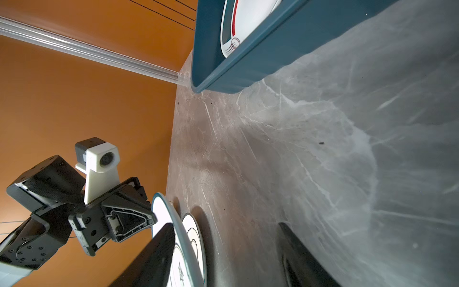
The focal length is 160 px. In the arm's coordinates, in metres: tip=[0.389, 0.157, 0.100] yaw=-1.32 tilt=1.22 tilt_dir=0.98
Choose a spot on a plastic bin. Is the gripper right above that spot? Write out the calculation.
Plastic bin: pixel (303, 23)
Spot straight below the gripper: (313, 219)
Gap right in the image ≈ 0.050 m (measured parallel to the ground, though from here the point appears left of the landing spot)
Gap up in the image ≈ 0.118 m
Image right, in the arm's axes = (cos(yaw), sin(yaw)) = (cos(-1.32), sin(-1.32)) = (0.248, -0.969)
Image up, in the arm's axes = (-sin(yaw), cos(yaw)) = (0.969, 0.248)
Move = gap right · image right + gap up · image up = 0.050 · (0.248, -0.969) + 0.118 · (0.969, 0.248) = (0.127, -0.019) m
New position = tip + move = (0.389, 0.157) + (0.127, -0.019) = (0.516, 0.138) m
Length of the move = √(0.127² + (-0.019)²) = 0.128 m
Lined up (within 0.02 m)? 0.128 ≥ 0.02, so no
